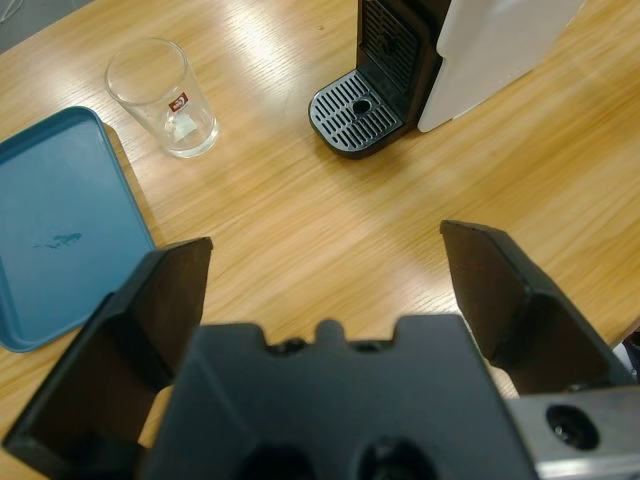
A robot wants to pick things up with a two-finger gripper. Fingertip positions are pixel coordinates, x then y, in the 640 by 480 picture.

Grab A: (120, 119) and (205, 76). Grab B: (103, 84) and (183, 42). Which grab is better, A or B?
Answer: A

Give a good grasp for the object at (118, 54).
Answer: [[119, 120], [203, 69]]

